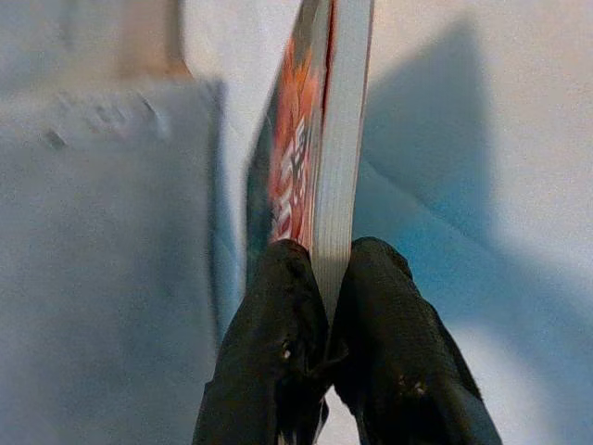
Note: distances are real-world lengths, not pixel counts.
* **spatial distance pixel (326, 100) to pixel (512, 300):** 11.5 cm
* **pixel (512, 300) z distance from camera:** 14.5 cm
* **pixel (326, 100) camera range:** 8.2 cm
* **true distance pixel (79, 358) to pixel (155, 335):** 4.9 cm
* **pixel (155, 335) depth from viewpoint:** 27.6 cm
* **Euclidean pixel (415, 81)–pixel (125, 183):** 23.1 cm
* **pixel (79, 358) camera range:** 24.9 cm
